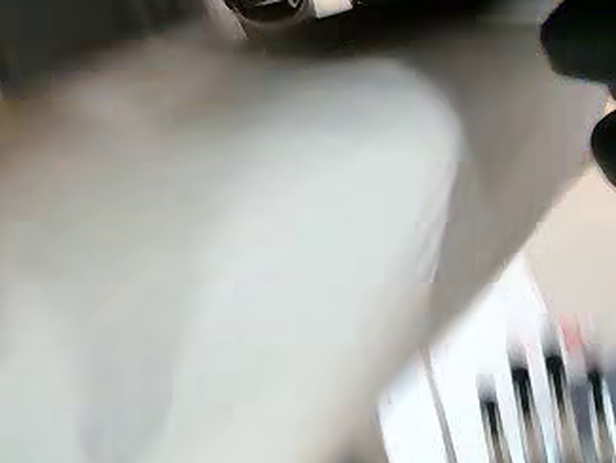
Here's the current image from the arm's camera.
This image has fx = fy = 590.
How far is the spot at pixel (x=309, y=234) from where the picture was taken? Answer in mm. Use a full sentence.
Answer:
Measured from the camera, the spot at pixel (x=309, y=234) is 93 mm away.
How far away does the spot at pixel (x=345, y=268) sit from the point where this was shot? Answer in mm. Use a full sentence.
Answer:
The range from the camera to the spot at pixel (x=345, y=268) is 95 mm.
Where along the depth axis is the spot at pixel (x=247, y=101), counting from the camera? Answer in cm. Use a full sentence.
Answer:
In this image, the depth of the spot at pixel (x=247, y=101) is roughly 9.7 cm.
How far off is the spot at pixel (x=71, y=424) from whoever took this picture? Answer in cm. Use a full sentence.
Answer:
The spot at pixel (x=71, y=424) appears at a camera distance of 10.6 cm.
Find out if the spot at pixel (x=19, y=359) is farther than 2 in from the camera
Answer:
Yes
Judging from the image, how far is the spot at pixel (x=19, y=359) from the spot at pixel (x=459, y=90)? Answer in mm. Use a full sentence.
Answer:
The estimated distance from the spot at pixel (x=459, y=90) to the spot at pixel (x=19, y=359) is 86 mm.
